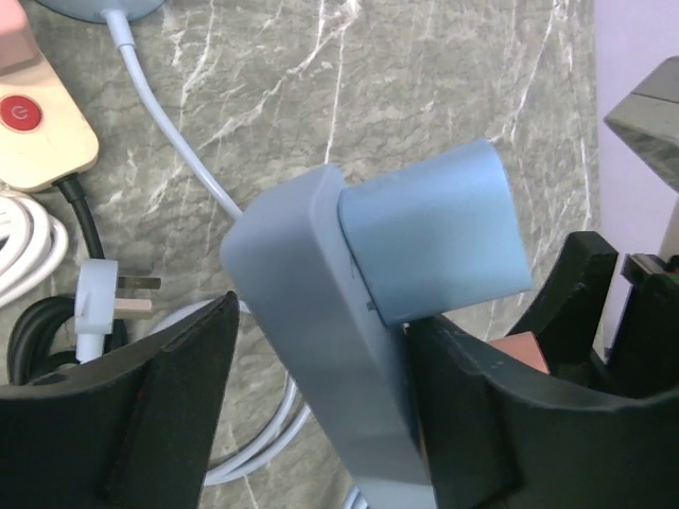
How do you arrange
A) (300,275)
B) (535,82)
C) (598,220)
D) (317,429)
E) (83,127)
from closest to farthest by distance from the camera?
(300,275)
(83,127)
(317,429)
(535,82)
(598,220)

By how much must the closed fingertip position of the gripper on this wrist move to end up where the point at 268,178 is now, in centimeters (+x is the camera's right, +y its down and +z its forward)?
(-4.2, -7.2, 13.8)

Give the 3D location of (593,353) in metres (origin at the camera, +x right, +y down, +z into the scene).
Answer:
(0.101, 0.038, 0.162)

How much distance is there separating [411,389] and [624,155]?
1.807 feet

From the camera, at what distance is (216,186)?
26.2cm

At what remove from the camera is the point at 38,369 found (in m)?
0.210

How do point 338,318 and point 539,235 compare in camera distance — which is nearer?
point 338,318

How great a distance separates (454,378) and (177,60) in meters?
0.249

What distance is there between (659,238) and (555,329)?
1.593 feet

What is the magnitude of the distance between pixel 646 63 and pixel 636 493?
61.2cm

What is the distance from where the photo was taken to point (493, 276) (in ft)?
0.350

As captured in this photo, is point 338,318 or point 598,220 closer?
point 338,318

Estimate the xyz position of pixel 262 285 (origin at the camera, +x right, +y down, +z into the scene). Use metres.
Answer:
(-0.018, 0.007, 0.102)

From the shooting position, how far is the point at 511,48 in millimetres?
420

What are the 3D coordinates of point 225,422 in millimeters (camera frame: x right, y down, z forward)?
(-77, 114, 284)

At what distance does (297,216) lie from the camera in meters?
0.095

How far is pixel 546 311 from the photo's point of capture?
15.7cm

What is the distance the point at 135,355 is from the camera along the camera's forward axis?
9.0 centimetres

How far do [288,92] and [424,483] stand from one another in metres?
0.254

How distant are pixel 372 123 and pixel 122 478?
0.306 metres

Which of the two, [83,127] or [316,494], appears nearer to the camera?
[83,127]

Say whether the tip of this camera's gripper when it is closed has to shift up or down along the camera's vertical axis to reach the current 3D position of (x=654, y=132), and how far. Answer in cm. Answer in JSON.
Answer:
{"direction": "up", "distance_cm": 5.4}

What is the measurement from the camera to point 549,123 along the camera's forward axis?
46.4 centimetres

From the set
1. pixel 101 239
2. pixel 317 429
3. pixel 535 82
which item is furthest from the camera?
pixel 535 82

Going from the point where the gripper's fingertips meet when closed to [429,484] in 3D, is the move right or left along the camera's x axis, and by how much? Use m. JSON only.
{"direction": "right", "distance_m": 0.035}

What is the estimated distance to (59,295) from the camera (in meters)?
0.218

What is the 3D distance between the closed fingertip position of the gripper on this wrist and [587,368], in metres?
0.108
